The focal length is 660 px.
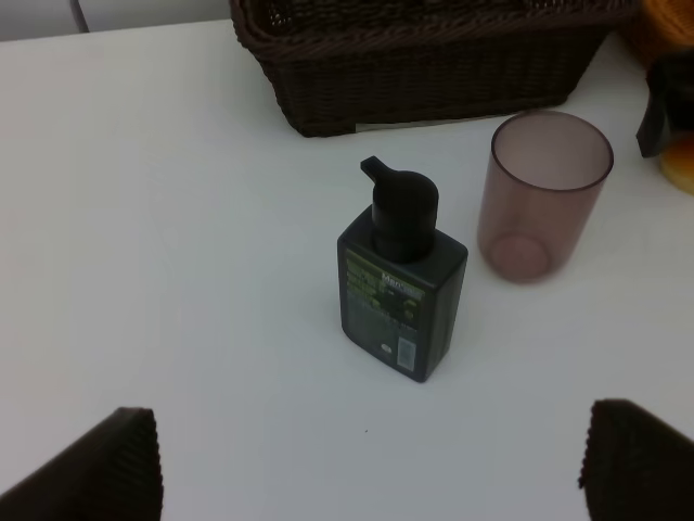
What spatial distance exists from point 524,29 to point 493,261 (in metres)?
0.161

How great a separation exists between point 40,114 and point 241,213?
0.214 m

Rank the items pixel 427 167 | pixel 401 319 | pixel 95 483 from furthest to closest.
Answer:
pixel 427 167 → pixel 401 319 → pixel 95 483

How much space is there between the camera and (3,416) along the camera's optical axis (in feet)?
1.289

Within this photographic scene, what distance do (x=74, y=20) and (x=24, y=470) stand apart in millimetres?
466

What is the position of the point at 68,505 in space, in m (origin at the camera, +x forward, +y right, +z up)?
(0.085, -0.037, -0.031)

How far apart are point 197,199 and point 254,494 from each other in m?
0.232

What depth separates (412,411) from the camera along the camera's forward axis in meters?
0.390

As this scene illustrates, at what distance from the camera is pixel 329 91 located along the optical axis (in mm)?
493

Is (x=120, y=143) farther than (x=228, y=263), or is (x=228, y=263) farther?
(x=120, y=143)

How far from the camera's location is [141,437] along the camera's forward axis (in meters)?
0.110

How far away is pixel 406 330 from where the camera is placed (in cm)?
35.9

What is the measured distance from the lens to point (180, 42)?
0.625 m

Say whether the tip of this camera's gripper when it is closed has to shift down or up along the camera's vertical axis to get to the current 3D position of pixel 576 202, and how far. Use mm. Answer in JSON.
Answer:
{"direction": "up", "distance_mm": 64}

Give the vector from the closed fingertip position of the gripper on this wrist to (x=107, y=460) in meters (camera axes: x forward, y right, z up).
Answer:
(-0.027, -0.039, 0.001)

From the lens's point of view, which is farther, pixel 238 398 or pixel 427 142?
pixel 427 142

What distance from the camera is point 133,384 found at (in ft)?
1.329

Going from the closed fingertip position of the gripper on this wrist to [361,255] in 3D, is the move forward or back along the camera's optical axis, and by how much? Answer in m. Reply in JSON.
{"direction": "forward", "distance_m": 0.210}

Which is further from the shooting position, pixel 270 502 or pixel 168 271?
pixel 168 271

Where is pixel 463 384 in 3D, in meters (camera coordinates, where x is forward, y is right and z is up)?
(0.400, 0.067, -0.074)

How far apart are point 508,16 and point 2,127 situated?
1.359 feet

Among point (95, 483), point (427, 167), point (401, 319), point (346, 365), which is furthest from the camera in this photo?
point (427, 167)

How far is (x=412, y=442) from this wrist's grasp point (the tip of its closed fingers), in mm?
267

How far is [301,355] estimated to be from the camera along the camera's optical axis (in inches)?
16.37

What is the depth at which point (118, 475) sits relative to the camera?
101mm

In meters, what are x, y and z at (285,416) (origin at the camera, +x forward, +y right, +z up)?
(0.390, -0.040, -0.090)

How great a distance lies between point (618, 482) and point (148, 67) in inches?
22.98
